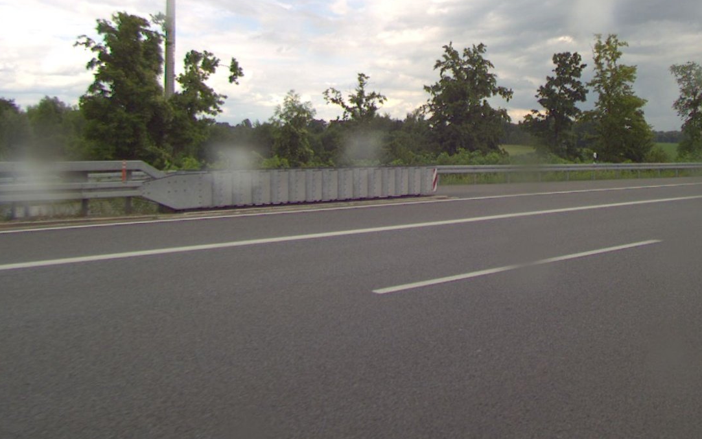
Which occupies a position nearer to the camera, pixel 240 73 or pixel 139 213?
pixel 139 213

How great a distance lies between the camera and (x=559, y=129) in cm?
4474

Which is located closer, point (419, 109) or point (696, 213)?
point (696, 213)

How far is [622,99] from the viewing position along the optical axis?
45.3 metres

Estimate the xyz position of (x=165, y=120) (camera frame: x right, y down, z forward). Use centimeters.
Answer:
(-846, -437, 2985)

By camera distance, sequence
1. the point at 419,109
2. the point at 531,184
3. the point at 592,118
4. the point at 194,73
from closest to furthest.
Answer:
the point at 531,184 < the point at 194,73 < the point at 419,109 < the point at 592,118

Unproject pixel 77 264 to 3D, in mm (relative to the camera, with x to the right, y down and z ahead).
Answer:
(-3412, 525, 8433)

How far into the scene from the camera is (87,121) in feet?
95.2

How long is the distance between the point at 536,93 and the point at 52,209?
35450 millimetres

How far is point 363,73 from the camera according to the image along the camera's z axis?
3587 cm

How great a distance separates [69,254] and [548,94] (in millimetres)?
40158

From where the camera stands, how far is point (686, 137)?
2611 inches

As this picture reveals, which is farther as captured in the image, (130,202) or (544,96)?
(544,96)

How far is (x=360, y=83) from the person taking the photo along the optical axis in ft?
118

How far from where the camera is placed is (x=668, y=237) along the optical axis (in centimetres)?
1049

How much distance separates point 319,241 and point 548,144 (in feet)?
115

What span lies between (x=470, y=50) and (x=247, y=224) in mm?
28223

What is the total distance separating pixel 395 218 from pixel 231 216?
355 cm

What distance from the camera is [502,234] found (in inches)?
432

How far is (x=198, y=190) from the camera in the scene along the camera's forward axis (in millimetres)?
14820

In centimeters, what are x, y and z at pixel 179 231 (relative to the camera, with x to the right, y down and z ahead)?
(-295, 17, 1148)

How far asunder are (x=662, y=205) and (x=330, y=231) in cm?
947

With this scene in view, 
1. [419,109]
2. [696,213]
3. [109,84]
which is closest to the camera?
[696,213]
